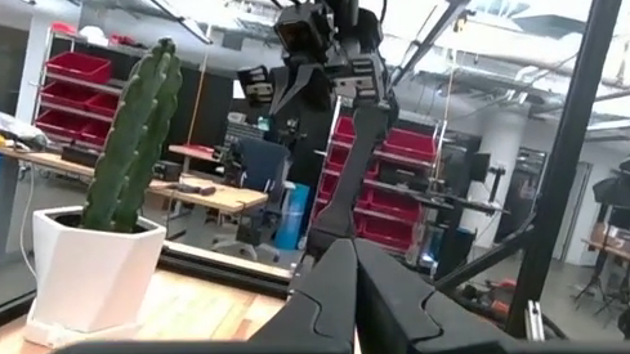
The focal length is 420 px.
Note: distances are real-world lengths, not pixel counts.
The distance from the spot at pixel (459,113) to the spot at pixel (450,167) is 0.71m.
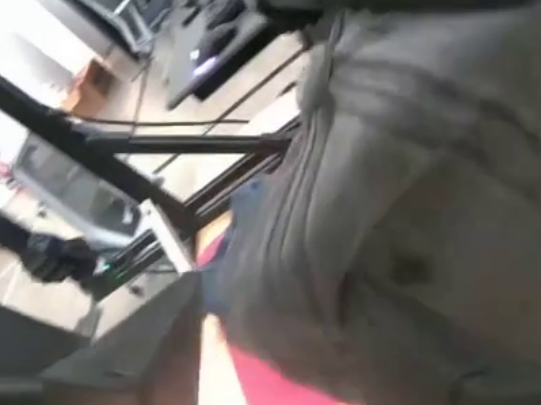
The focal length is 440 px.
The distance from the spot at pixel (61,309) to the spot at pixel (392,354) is 3.52m.
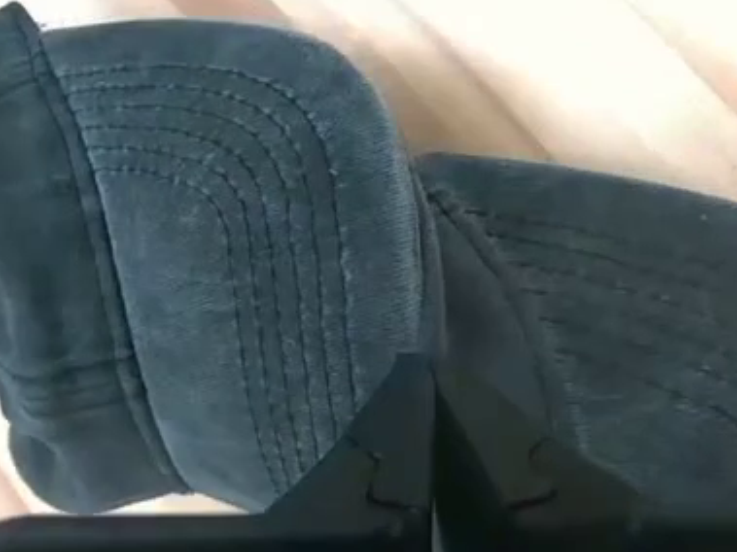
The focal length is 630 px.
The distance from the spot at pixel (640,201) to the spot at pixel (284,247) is 0.09m.
